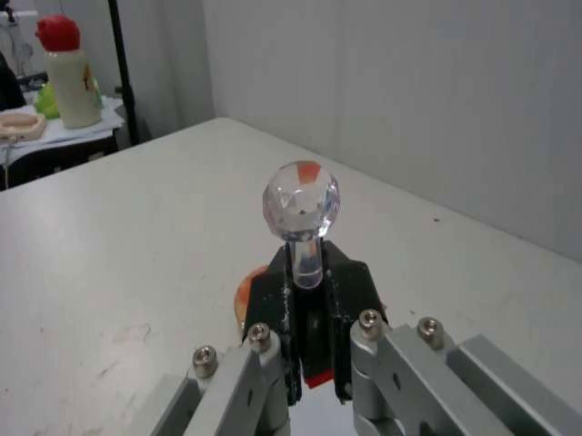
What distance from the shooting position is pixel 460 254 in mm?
315

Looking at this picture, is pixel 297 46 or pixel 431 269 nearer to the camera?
pixel 431 269

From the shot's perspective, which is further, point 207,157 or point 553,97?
point 207,157

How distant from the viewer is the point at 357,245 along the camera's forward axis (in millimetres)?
332

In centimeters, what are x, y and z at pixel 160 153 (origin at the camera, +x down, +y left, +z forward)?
(-8.9, 23.2, 52.0)

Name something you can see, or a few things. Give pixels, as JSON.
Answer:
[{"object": "stamp", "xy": [302, 203]}]

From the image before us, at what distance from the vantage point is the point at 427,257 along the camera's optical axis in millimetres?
317

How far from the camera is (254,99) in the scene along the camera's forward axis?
1.898ft

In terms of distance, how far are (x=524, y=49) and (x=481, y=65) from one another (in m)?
0.036

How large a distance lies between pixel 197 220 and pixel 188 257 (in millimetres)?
58

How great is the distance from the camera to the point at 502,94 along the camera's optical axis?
294 mm

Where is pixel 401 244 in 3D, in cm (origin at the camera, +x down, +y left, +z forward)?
(2.1, -12.4, 33.1)

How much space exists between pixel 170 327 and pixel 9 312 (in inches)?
6.18

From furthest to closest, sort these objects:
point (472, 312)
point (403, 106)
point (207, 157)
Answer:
point (207, 157) → point (403, 106) → point (472, 312)

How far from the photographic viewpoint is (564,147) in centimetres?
27.4

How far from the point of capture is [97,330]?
25.9 centimetres

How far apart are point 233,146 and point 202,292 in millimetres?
296

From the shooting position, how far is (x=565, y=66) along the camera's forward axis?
25.9 centimetres
